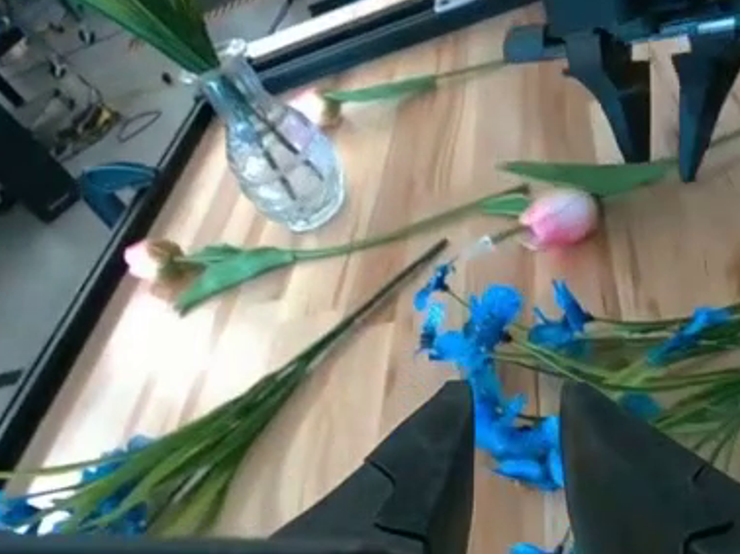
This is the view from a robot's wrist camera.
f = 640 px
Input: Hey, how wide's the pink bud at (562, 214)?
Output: about 3.9 centimeters
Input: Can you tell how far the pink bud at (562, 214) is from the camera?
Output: about 34.8 centimeters
